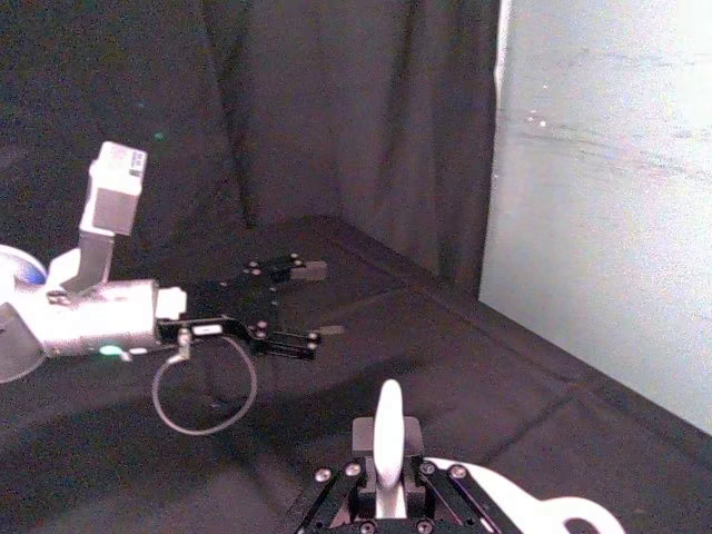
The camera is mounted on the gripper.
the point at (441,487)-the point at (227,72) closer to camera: the point at (441,487)
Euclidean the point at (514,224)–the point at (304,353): 25.5 inches
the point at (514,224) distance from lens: 34.5 inches
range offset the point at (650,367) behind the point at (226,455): 13.5 inches
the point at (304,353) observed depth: 14.3 inches
